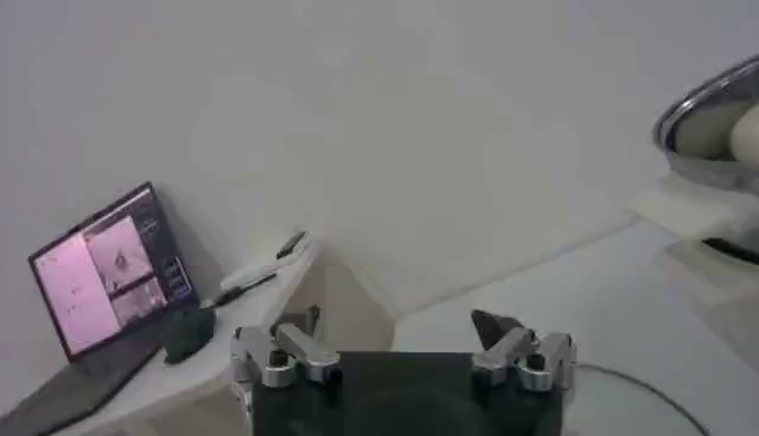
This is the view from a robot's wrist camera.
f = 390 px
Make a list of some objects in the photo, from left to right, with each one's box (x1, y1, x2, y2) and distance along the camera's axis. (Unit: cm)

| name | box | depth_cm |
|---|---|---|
| black laptop | [0, 182, 198, 436] | 75.0 |
| black computer mouse | [164, 308, 216, 365] | 50.8 |
| black pen | [213, 272, 278, 307] | 63.4 |
| metal bowl | [653, 56, 759, 193] | 35.5 |
| white egg | [731, 105, 759, 168] | 33.7 |

